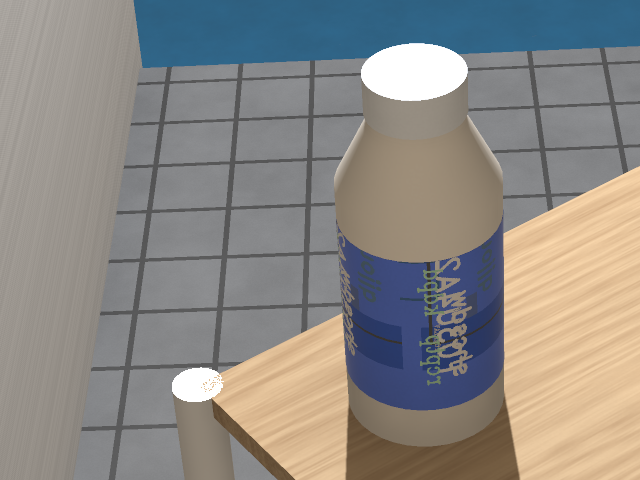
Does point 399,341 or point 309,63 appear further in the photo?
point 309,63

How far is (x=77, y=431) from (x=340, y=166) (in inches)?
20.82

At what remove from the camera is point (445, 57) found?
560 mm

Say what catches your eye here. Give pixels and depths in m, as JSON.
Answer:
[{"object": "bottle", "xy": [421, 254], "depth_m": 0.563}]

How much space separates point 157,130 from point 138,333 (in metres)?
0.21

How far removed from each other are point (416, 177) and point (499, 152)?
724mm

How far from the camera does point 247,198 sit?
4.095 ft

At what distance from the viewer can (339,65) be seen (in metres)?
1.37

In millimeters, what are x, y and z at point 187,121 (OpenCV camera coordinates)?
(-89, -79, 1323)

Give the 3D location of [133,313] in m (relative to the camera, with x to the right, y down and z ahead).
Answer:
(-0.110, 0.043, 1.163)

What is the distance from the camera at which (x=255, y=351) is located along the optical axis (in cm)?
112.8

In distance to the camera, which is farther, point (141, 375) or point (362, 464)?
point (141, 375)

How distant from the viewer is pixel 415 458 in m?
0.60

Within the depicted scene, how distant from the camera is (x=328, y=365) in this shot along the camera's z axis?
64.1cm

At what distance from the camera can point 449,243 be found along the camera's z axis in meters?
0.56

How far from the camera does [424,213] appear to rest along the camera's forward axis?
55.6cm

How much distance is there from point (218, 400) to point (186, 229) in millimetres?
600

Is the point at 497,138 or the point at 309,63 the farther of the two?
the point at 309,63
